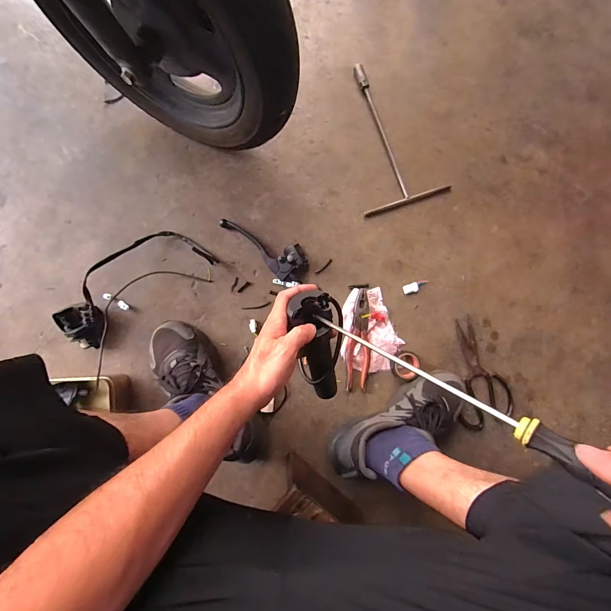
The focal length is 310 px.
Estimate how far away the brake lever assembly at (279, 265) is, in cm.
58.4
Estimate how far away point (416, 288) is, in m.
0.622
